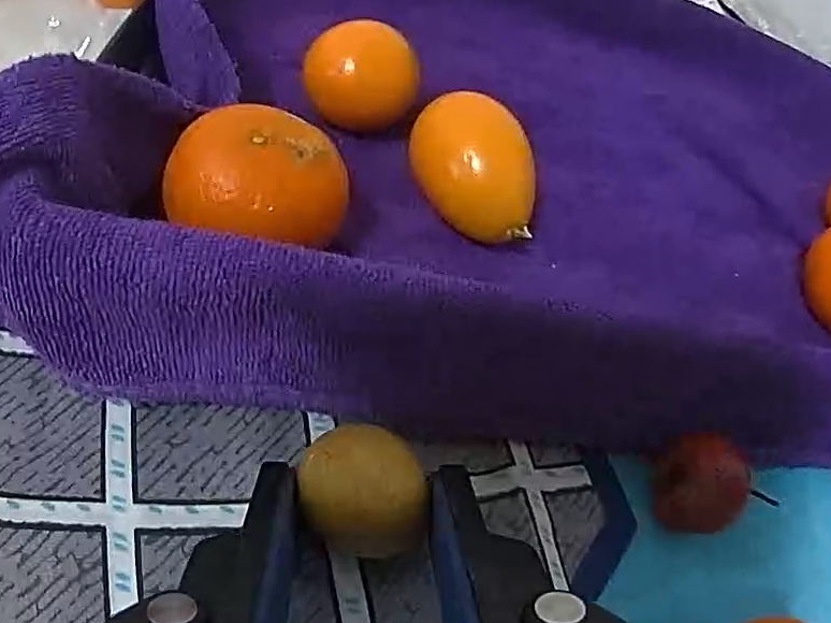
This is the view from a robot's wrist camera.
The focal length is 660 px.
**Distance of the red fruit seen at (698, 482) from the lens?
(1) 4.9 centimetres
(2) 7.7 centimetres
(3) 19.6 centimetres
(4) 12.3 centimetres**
(4)

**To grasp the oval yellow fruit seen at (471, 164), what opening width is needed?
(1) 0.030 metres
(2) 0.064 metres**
(1)

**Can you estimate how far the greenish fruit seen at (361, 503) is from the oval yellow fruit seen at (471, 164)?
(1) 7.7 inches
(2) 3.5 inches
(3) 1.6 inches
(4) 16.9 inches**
(2)

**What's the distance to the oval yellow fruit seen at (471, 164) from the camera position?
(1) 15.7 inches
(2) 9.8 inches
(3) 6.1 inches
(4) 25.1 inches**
(3)

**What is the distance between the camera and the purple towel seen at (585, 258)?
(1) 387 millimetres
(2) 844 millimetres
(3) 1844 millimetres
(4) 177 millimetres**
(4)

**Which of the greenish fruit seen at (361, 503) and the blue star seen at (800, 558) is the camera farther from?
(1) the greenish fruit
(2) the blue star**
(2)

